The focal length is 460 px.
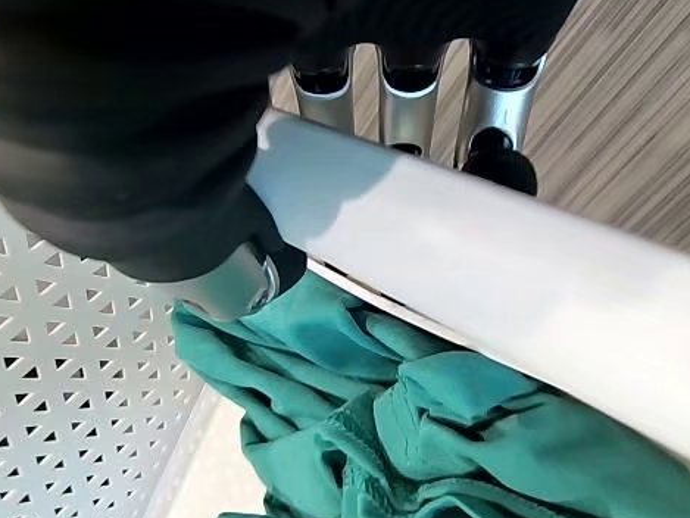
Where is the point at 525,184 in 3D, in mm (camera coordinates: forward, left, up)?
(116, -45, 18)

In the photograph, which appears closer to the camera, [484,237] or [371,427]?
[484,237]

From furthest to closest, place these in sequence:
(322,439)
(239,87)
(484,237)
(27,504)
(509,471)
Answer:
(27,504)
(322,439)
(509,471)
(484,237)
(239,87)

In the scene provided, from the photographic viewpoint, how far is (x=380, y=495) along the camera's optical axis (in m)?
0.13

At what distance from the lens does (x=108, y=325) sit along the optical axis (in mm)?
211

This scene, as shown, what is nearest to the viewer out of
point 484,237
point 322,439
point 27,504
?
point 484,237

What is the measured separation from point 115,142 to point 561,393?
0.391ft

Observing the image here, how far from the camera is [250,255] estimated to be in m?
0.09

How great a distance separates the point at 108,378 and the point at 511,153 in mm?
202

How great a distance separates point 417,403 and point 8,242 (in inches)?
5.91

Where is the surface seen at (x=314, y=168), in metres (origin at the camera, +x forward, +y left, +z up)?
(0.102, 0.007, 0.019)

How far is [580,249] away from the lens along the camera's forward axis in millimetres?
81

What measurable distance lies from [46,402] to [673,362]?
23.2 centimetres

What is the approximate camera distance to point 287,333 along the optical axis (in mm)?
162

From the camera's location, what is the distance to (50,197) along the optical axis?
0.05 meters

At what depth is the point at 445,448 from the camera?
0.12 meters

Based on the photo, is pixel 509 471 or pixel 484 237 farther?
pixel 509 471

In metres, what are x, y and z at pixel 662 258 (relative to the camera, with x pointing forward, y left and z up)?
(0.078, -0.054, 0.000)

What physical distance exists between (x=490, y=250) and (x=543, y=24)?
1.62 inches

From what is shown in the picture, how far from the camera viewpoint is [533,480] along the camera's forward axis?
0.11 metres

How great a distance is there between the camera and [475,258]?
87 millimetres

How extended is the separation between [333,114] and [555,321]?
3.37 inches

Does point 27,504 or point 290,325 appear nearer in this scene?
point 290,325
